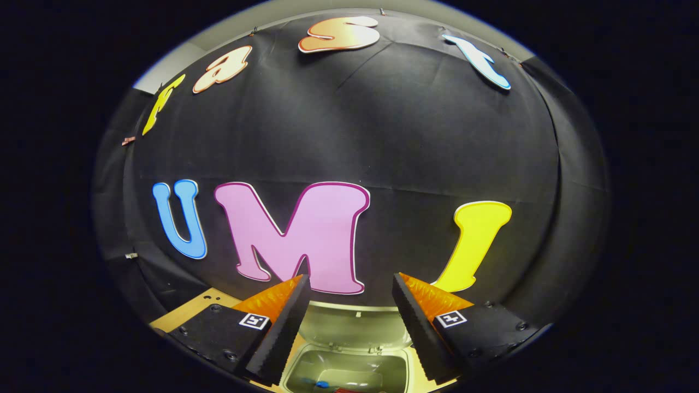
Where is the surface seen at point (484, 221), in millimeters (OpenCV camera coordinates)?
(270, 42, 276)

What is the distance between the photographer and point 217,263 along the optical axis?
396mm

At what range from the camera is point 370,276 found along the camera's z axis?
0.34m

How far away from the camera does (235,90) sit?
262mm

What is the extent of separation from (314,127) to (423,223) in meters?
0.27

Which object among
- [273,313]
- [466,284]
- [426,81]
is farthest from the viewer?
[466,284]

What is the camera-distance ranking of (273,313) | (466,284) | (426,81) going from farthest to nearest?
(466,284), (426,81), (273,313)

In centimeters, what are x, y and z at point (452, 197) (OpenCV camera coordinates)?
(18.4, -1.2, 27.8)

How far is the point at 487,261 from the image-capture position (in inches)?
12.18

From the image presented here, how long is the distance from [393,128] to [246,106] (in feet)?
1.02

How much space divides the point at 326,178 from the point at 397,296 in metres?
0.23

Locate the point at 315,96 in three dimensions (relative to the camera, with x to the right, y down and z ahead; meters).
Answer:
(-0.064, -0.226, 0.266)

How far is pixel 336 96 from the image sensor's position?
0.26m

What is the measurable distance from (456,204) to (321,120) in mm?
296

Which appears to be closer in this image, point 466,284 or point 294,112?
point 294,112

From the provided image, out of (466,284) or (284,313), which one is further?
(466,284)

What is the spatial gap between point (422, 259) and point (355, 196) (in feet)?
0.66

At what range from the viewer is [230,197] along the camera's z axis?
315 mm

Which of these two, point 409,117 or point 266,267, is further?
point 266,267

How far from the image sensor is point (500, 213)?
0.879ft

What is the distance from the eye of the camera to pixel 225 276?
420 millimetres

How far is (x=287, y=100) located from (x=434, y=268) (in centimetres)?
49.2

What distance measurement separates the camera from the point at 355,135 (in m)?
0.28
